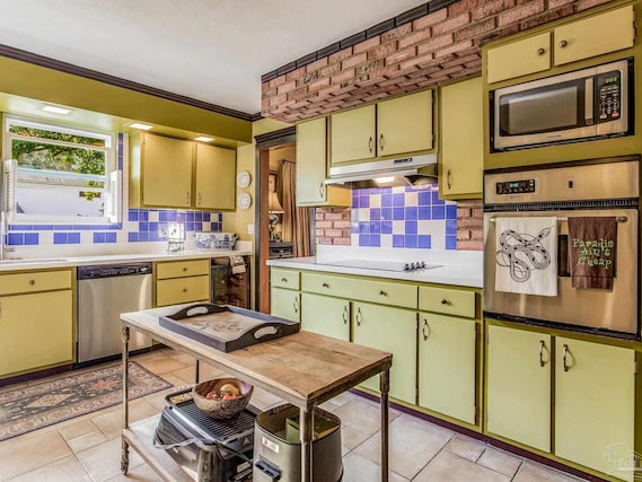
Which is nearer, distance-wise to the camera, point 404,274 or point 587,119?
point 587,119

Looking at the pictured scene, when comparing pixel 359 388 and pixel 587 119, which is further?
pixel 359 388

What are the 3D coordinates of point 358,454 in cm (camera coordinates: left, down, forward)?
(-20, 116, 209)

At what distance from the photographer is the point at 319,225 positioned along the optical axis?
3.82 meters

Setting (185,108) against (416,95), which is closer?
(416,95)

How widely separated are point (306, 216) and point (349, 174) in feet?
11.8

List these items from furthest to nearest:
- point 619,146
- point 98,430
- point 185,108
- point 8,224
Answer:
point 185,108 → point 8,224 → point 98,430 → point 619,146

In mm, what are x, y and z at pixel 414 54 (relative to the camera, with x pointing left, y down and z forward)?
(-575, -1150, 2393)

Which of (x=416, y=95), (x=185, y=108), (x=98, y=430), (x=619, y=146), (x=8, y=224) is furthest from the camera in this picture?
(x=185, y=108)

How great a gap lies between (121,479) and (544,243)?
2348mm

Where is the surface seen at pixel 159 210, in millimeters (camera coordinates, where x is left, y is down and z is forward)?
(1872, -353, 4365)

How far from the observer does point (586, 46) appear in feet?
6.00

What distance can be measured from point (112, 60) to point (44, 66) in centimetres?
51

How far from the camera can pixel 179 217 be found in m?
4.56

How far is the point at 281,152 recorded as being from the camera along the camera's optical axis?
6.42 m

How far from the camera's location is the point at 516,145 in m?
2.04

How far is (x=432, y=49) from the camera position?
2.31m

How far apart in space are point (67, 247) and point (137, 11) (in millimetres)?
2397

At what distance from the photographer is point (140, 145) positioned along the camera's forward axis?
389 cm

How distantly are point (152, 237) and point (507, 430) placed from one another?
150 inches

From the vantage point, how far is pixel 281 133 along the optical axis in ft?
14.0

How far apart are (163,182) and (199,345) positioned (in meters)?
3.15

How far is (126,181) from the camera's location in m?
4.04
